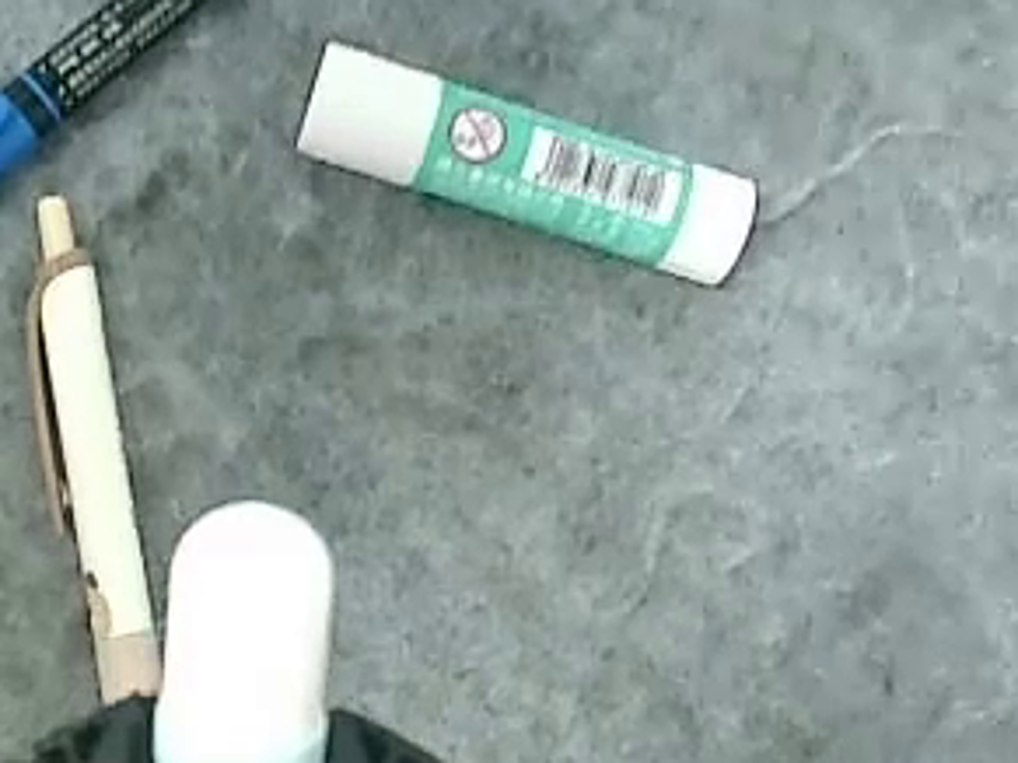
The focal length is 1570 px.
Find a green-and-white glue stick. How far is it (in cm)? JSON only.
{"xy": [393, 124], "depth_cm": 27.4}
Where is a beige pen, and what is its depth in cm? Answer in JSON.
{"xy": [75, 393], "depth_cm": 27.4}
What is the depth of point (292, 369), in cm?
28.7
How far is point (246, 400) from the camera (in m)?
0.286
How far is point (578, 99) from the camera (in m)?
0.295
